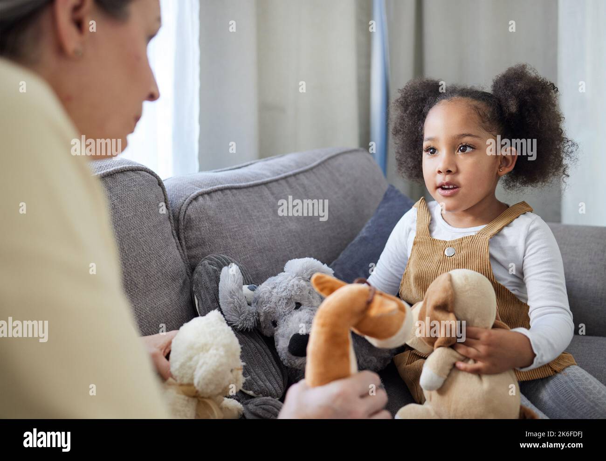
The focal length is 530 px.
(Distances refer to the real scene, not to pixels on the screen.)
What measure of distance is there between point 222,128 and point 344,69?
650 mm

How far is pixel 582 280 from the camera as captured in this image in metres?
1.58

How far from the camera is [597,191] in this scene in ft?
7.30

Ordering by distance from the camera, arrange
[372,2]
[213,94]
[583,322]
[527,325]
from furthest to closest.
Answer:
1. [372,2]
2. [213,94]
3. [583,322]
4. [527,325]

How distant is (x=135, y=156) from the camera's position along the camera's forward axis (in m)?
1.85

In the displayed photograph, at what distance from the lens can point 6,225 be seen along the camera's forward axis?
34cm

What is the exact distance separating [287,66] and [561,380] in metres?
1.74

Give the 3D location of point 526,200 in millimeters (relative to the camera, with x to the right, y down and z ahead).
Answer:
(933, -125, 2193)

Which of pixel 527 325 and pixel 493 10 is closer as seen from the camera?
pixel 527 325

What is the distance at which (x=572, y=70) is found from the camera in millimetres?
2207

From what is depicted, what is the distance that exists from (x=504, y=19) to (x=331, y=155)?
1.10 meters

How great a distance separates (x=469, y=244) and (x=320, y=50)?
1.54 meters

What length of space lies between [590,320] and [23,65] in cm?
162

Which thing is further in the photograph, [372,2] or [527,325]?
[372,2]

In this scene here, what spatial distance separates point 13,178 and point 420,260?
0.91 metres

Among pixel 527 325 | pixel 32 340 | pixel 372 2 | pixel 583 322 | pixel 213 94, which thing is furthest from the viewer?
pixel 372 2

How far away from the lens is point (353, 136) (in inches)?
95.4

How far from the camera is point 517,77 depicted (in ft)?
3.86

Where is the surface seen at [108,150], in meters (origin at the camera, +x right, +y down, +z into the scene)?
(-0.24, -0.10, 0.65)

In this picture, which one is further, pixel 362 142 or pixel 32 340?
pixel 362 142

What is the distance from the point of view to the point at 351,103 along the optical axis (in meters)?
2.39

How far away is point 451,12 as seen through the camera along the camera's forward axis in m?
2.34

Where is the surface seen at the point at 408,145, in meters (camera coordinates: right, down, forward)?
(0.27, -0.22, 1.35)
